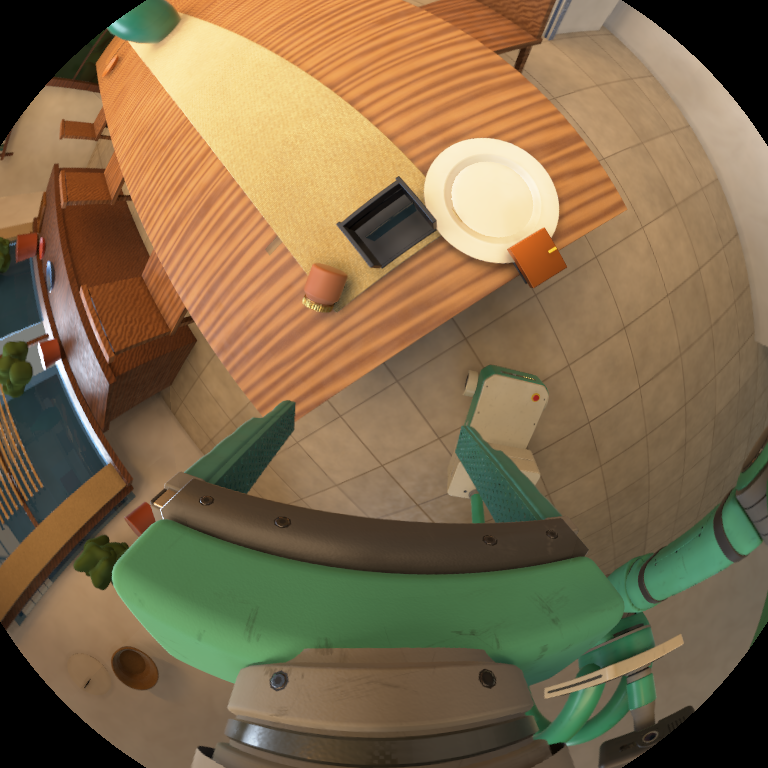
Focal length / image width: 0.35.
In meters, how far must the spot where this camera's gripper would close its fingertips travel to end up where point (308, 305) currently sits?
0.48

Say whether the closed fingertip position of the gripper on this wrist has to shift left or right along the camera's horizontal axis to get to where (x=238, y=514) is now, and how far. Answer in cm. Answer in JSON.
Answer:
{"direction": "left", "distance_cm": 3.5}

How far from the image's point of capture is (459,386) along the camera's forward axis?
1.48m

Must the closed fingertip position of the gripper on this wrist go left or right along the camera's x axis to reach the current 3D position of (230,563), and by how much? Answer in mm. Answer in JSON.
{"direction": "left", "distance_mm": 29}

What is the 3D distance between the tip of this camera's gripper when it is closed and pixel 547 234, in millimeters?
545

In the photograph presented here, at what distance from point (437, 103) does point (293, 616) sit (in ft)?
2.74

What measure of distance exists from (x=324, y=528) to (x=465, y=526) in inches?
1.63

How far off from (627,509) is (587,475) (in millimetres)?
853

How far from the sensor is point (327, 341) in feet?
2.33

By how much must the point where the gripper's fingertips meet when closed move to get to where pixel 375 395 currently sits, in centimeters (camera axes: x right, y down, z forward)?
(-4.5, 3.4, 140.2)

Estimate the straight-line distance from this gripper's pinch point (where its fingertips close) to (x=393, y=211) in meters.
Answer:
0.55

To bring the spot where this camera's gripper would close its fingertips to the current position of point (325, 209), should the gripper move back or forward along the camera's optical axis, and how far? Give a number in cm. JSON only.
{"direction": "forward", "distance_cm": 35.8}

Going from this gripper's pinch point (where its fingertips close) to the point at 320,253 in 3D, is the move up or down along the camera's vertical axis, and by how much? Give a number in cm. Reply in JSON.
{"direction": "up", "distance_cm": 35.8}

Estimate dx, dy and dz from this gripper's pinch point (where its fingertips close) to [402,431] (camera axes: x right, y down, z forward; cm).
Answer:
(11.9, 26.0, 146.3)

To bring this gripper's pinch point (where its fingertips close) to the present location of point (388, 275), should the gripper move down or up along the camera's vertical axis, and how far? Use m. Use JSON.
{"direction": "up", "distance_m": 0.293}

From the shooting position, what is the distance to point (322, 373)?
0.75 metres

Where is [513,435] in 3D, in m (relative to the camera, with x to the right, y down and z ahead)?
(0.675, 0.268, 1.292)

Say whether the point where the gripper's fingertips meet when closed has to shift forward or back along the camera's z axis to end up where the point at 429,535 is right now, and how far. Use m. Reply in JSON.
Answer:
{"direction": "back", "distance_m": 0.138}

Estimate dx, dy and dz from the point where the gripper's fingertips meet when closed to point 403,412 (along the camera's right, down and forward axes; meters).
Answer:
(0.121, 0.136, 1.409)

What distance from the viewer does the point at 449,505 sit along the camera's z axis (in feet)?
6.05
